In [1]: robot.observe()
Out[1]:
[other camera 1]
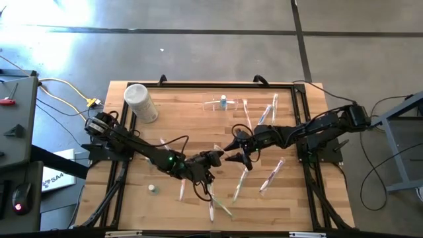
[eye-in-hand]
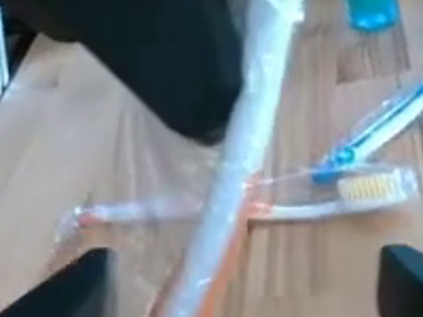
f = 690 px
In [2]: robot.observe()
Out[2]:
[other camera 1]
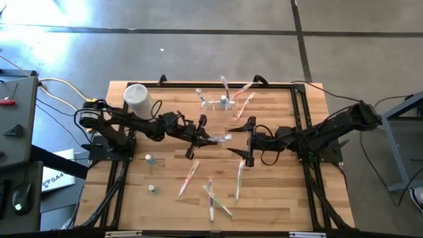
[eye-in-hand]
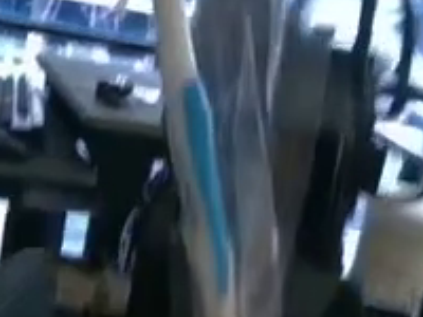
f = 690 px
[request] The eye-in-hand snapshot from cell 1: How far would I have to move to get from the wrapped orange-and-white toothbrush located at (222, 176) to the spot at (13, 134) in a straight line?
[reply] The distance separating the wrapped orange-and-white toothbrush located at (222, 176) and the spot at (13, 134) is roughly 43.5 centimeters.
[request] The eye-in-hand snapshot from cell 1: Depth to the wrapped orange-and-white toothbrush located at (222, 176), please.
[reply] The wrapped orange-and-white toothbrush located at (222, 176) is at a depth of 9.5 centimeters.
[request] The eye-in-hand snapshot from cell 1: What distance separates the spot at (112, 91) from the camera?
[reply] The spot at (112, 91) appears at a camera distance of 49.8 centimeters.
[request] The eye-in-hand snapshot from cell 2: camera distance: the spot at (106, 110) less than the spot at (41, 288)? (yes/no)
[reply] no
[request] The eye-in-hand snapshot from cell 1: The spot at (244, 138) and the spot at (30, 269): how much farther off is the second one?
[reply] Relative to the spot at (244, 138), the spot at (30, 269) is further back by 28.6 centimeters.
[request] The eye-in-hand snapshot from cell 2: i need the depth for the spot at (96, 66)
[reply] The spot at (96, 66) has a depth from the camera of 131.2 centimeters.
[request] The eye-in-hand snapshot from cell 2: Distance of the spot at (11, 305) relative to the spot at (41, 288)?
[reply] Between the spot at (41, 288) and the spot at (11, 305), the distance is 1.2 centimeters.
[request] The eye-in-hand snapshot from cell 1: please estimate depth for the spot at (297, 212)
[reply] Looking through the camera, the spot at (297, 212) is about 34.5 centimeters away.
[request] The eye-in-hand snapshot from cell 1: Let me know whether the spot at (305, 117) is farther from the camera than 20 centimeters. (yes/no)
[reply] yes
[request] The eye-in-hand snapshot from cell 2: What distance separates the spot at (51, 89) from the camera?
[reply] The camera sees the spot at (51, 89) at a depth of 117.7 centimeters.
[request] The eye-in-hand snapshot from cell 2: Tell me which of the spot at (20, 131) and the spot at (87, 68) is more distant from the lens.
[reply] Of the spot at (20, 131) and the spot at (87, 68), the more remote from the camera is the spot at (87, 68).
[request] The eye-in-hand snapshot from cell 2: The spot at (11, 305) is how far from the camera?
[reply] From the lens, the spot at (11, 305) is about 8.4 centimeters away.
